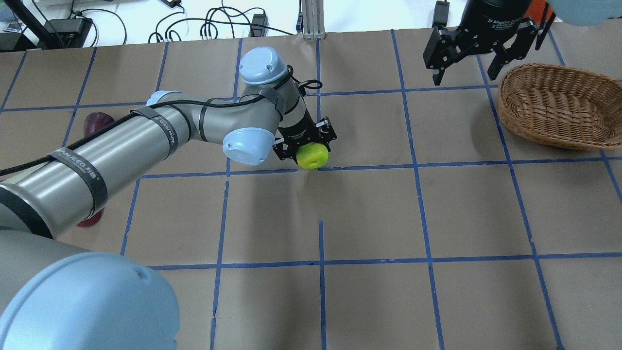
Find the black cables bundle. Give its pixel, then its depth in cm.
(208, 24), 118.5 cm
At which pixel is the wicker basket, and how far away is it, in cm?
(565, 107), 89.9 cm
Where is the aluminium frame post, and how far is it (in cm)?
(313, 10), 96.7 cm
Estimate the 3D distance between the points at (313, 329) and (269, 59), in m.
0.549
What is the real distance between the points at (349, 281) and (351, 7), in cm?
96.9
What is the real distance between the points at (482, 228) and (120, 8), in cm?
145.5
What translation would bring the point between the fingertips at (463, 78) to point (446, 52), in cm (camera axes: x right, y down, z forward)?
-4.6, -2.7, -4.4
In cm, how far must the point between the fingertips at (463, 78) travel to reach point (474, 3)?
16.0
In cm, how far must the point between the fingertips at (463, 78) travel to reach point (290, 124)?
32.1
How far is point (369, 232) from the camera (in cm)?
80.7
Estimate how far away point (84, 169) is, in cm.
37.5
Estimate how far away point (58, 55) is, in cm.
110.1
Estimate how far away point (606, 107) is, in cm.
88.2
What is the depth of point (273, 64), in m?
0.560
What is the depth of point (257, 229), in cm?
82.8
